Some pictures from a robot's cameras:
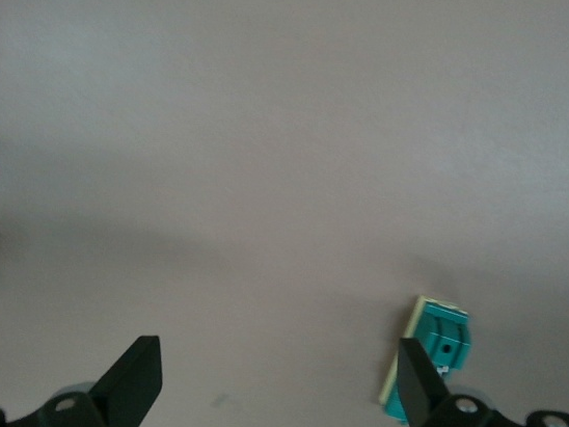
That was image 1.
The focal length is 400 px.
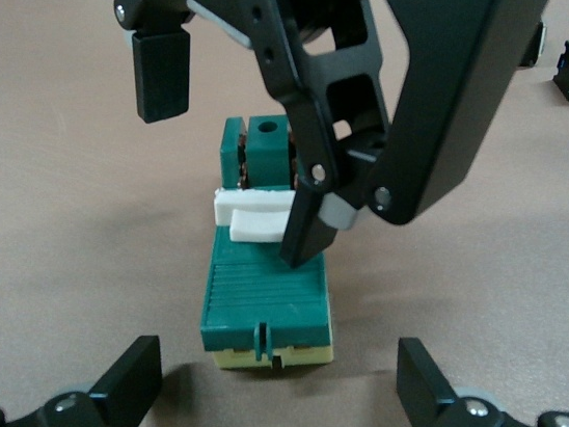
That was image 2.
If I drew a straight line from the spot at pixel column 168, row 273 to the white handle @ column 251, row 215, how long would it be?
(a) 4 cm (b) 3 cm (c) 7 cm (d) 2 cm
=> c
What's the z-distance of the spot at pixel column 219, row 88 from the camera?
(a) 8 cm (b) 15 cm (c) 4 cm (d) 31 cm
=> d
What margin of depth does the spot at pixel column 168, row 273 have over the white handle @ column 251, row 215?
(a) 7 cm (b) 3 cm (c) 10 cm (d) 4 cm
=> d
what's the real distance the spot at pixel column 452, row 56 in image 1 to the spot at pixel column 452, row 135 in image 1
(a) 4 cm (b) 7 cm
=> b
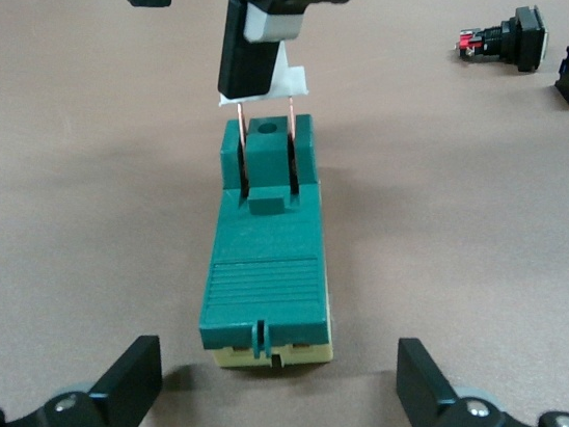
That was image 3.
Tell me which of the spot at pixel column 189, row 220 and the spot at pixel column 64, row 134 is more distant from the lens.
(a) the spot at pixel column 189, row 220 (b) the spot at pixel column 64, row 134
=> b
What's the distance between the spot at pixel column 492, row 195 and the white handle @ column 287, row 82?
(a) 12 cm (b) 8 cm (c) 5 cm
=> a
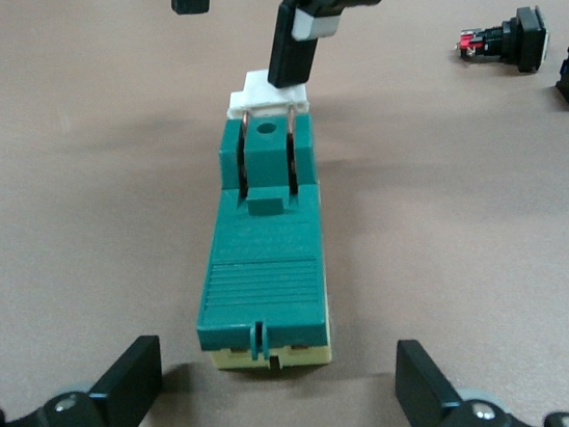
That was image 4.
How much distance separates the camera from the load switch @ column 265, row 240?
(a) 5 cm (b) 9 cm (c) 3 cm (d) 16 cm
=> d
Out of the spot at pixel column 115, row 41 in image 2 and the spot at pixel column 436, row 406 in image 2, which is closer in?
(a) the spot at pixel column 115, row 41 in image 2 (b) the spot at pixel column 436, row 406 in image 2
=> b
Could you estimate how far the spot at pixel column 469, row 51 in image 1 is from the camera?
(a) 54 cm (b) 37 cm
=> b
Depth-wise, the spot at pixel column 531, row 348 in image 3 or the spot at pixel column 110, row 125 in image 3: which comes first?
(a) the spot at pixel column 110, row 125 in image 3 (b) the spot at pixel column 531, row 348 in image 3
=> b
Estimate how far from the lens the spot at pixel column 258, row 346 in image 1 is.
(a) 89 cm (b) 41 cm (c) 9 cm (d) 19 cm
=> b
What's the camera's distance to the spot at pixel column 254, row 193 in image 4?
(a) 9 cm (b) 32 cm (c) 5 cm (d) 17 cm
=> d
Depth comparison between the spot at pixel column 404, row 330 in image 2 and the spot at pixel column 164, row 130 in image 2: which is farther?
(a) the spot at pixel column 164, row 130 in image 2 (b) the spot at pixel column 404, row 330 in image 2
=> a
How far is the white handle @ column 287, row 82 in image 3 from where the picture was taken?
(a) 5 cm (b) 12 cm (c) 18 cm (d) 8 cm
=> c
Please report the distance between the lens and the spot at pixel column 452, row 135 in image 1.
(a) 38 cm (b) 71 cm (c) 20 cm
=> a
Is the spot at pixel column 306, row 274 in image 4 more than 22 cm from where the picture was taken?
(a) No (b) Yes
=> a
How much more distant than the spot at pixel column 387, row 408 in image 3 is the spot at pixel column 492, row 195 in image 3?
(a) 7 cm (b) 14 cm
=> a
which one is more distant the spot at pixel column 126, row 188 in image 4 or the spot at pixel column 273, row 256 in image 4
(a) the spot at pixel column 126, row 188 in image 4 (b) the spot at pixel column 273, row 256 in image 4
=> a
